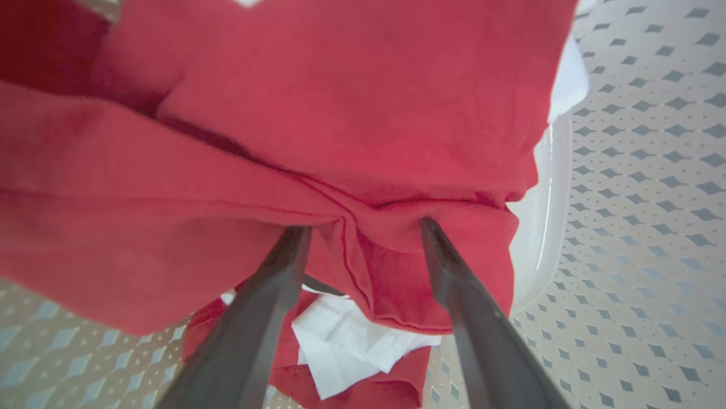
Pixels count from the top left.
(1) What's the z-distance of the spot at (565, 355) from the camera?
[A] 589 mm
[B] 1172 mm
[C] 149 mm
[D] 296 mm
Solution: C
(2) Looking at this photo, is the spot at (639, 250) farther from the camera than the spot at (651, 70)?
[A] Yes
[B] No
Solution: A
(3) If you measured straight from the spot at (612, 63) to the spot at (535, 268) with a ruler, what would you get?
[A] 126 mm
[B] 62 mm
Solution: A
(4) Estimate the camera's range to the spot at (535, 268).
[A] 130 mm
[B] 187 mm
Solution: B
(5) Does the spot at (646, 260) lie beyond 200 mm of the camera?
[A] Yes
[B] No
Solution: B
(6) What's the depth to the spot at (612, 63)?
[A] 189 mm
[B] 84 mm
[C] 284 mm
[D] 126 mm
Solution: D
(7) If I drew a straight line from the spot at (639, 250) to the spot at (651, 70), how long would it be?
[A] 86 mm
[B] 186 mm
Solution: A
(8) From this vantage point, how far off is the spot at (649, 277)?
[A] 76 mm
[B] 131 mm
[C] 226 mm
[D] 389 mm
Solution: B
